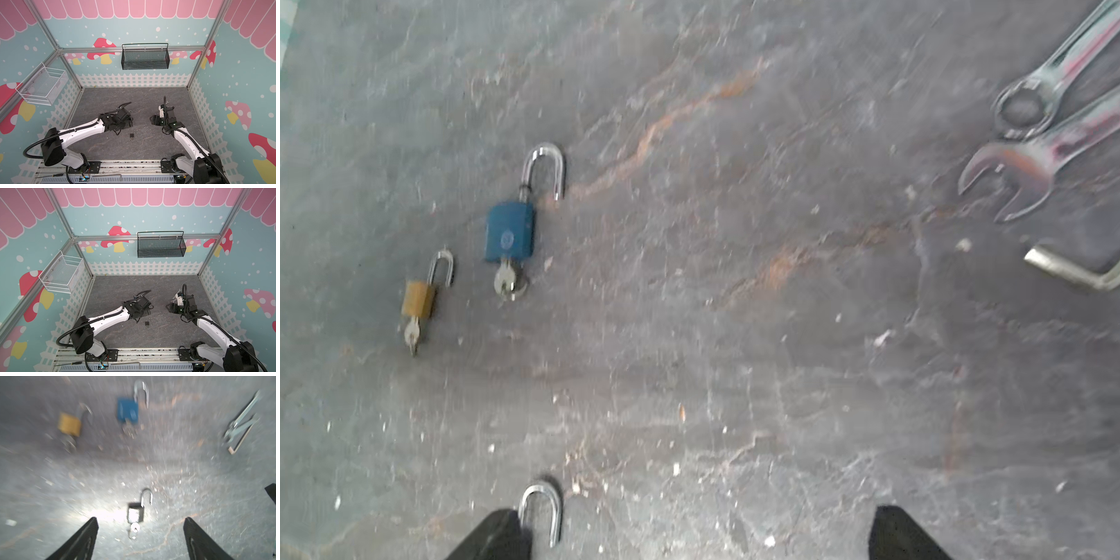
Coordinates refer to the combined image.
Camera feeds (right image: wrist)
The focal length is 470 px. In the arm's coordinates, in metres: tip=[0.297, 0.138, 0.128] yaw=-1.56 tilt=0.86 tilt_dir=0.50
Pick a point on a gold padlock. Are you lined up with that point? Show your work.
Gold padlock: pixel (419, 299)
Going straight down, the gripper lands at: (828, 476)
Offset right in the picture ≈ -0.284 m
Offset up in the picture ≈ 0.100 m
Picture right, in the arm's axes = (cos(yaw), sin(yaw)) = (cos(-1.56), sin(-1.56)) = (0.011, -1.000)
Picture up, in the arm's axes = (-sin(yaw), cos(yaw)) = (1.000, 0.011)
Move = offset right · picture right + offset up · picture up = -0.284 · (0.011, -1.000) + 0.100 · (1.000, 0.011) = (0.097, 0.285) m
Target = tip + move = (0.297, 0.138) + (0.097, 0.285) = (0.394, 0.423) m
Length of the move = √(0.097² + 0.285²) = 0.301 m
Lined up (within 0.02 m)? 0.301 ≥ 0.02, so no
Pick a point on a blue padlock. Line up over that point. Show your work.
Blue padlock: pixel (510, 231)
Going straight down, the gripper lands at: (828, 476)
Offset right in the picture ≈ -0.189 m
Offset up in the picture ≈ 0.130 m
Picture right, in the arm's axes = (cos(yaw), sin(yaw)) = (cos(-1.56), sin(-1.56)) = (0.011, -1.000)
Picture up, in the arm's axes = (-sin(yaw), cos(yaw)) = (1.000, 0.011)
Move = offset right · picture right + offset up · picture up = -0.189 · (0.011, -1.000) + 0.130 · (1.000, 0.011) = (0.128, 0.190) m
Target = tip + move = (0.297, 0.138) + (0.128, 0.190) = (0.425, 0.328) m
Length of the move = √(0.128² + 0.190²) = 0.229 m
Lined up before moving (within 0.02 m)? 0.229 ≥ 0.02, so no
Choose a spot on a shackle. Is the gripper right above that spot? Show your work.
Shackle: pixel (540, 512)
Going straight down, the gripper lands at: (828, 476)
Offset right in the picture ≈ -0.163 m
Offset up in the picture ≈ -0.026 m
Picture right, in the arm's axes = (cos(yaw), sin(yaw)) = (cos(-1.56), sin(-1.56)) = (0.011, -1.000)
Picture up, in the arm's axes = (-sin(yaw), cos(yaw)) = (1.000, 0.011)
Move = offset right · picture right + offset up · picture up = -0.163 · (0.011, -1.000) + (-0.026) · (1.000, 0.011) = (-0.028, 0.163) m
Target = tip + move = (0.297, 0.138) + (-0.028, 0.163) = (0.269, 0.301) m
Length of the move = √((-0.028)² + 0.163²) = 0.165 m
Lined up (within 0.02 m)? 0.165 ≥ 0.02, so no
